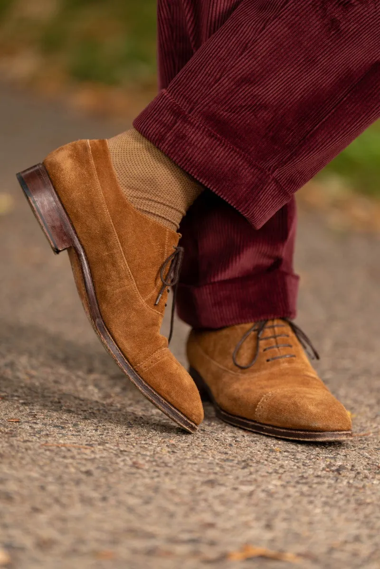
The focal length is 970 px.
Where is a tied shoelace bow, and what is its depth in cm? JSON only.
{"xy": [171, 281], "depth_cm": 89.5}
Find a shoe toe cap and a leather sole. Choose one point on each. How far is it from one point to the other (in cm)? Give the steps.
Shoe toe cap: pixel (302, 410), depth: about 87.1 cm
Leather sole: pixel (82, 275), depth: about 86.1 cm
Offset in the image plane: about 23.2 cm
Depth offset = 87.1 - 86.1 = 1.0 cm
Distance = sqrt(offset in the image plane^2 + depth offset^2) = sqrt(23.2^2 + 1.0^2) = 23.2 cm
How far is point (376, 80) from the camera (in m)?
0.839
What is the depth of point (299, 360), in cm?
95.0
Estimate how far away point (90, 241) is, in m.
0.860
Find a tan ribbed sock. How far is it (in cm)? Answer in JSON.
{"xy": [151, 178], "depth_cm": 86.5}
